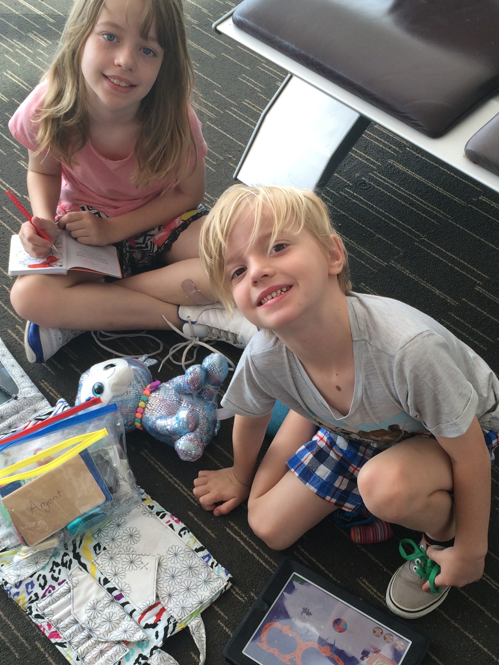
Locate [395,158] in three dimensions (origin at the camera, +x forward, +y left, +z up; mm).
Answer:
(1968, -388, 463)

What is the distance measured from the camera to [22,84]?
6.90 ft

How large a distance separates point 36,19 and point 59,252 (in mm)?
1232

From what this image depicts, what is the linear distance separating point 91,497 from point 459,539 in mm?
614

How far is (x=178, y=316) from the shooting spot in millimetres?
1555

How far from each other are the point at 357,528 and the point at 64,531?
52cm

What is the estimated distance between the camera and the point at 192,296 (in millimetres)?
1524

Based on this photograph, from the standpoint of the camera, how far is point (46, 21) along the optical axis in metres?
2.29

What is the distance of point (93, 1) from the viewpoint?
50.0 inches

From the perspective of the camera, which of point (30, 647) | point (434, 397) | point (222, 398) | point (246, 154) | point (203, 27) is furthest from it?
point (203, 27)

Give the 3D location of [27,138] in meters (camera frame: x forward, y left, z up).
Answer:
(1.45, 0.45, 0.39)

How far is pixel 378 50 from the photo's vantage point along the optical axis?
145cm

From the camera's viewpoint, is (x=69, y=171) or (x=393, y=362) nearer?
(x=393, y=362)

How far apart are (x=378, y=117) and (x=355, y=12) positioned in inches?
9.5

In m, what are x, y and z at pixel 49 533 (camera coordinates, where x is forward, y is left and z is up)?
(1.21, 0.35, -0.35)

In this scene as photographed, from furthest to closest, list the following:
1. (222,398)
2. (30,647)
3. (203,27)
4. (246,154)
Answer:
(203,27) → (246,154) → (222,398) → (30,647)

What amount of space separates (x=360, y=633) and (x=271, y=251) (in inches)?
25.7

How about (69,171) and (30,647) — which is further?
(69,171)

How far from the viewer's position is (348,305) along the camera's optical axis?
1040 mm

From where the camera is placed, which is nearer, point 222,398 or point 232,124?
point 222,398

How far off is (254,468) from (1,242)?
880mm

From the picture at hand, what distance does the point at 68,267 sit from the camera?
4.62 ft

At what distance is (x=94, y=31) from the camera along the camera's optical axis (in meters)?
1.29
